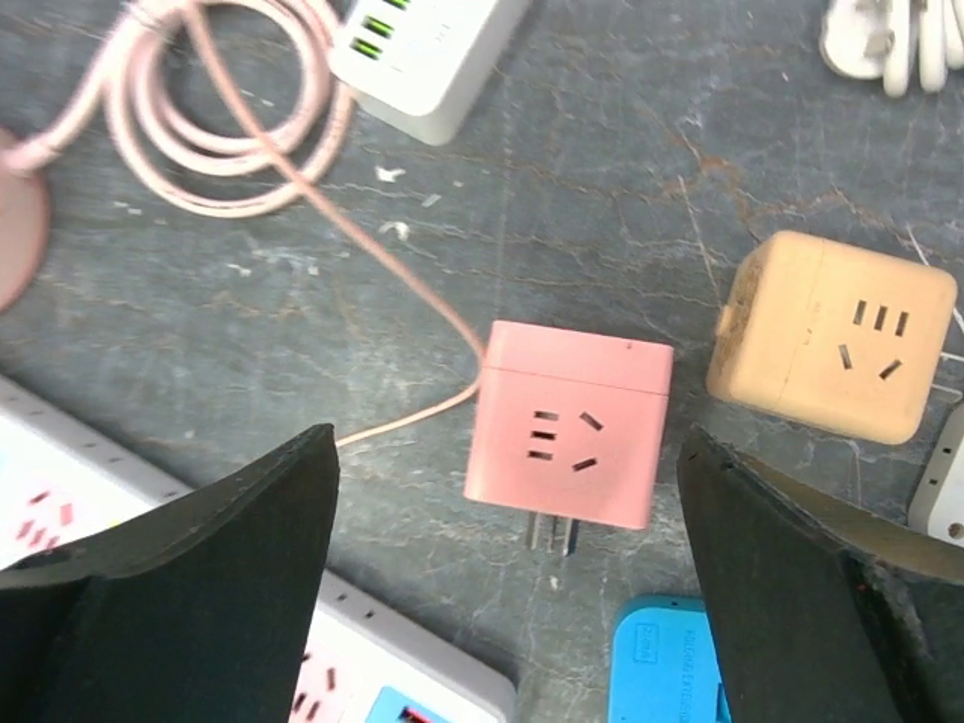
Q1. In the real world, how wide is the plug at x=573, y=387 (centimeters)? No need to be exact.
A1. 6cm

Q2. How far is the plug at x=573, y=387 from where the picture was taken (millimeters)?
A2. 205mm

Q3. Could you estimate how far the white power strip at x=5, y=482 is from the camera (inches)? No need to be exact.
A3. 10in

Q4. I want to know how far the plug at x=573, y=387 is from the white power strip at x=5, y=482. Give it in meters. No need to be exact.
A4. 0.23m

